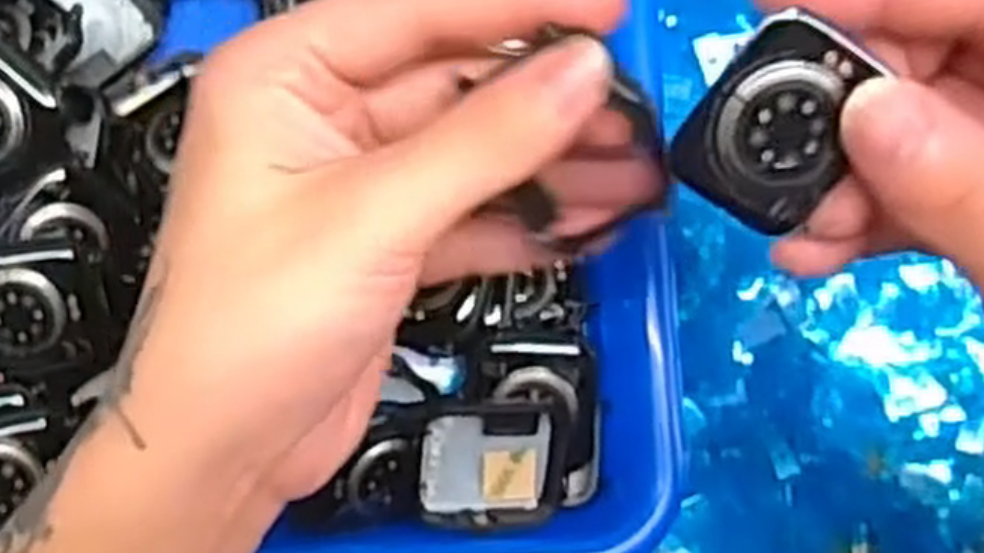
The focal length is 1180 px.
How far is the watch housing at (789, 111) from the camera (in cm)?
23.1
